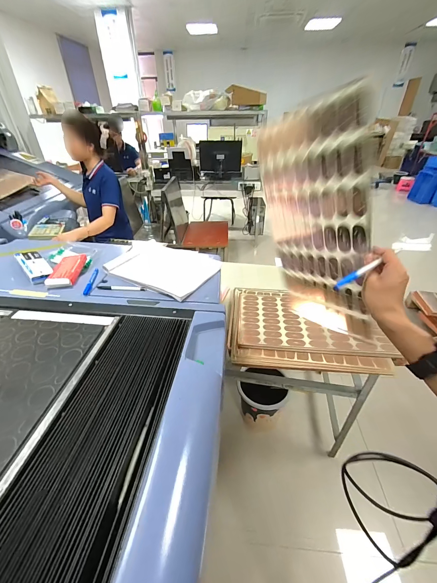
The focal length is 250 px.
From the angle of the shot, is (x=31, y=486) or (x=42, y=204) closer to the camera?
(x=31, y=486)

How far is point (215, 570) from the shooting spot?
102.0 cm

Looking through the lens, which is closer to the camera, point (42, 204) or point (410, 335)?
point (410, 335)

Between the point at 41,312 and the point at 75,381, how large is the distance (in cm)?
27.9

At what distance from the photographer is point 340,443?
114.2 centimetres

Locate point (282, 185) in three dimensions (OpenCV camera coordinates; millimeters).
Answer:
(144, -237, 565)

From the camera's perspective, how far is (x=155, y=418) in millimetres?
413

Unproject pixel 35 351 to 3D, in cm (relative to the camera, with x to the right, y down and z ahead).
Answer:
(-38.7, 12.7, 53.3)

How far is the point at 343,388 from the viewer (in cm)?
95.1

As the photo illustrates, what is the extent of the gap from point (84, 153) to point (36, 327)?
1.484 meters

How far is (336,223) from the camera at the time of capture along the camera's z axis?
496 mm

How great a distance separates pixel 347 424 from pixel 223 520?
2.311 ft

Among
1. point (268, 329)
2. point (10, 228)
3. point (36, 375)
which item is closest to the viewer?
point (36, 375)

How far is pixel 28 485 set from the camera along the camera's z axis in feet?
1.118

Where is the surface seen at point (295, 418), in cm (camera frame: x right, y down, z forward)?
(39.9, 66.2, 130.9)

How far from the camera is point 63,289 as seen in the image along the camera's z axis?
720 mm

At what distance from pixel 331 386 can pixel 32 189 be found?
2.492m

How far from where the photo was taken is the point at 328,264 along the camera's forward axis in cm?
55.7

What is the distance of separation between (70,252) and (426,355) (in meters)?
1.034

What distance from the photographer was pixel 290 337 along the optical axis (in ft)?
2.616

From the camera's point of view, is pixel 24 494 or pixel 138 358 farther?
pixel 138 358

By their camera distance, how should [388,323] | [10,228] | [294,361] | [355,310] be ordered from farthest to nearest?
[10,228]
[294,361]
[355,310]
[388,323]

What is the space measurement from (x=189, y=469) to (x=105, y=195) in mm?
1748
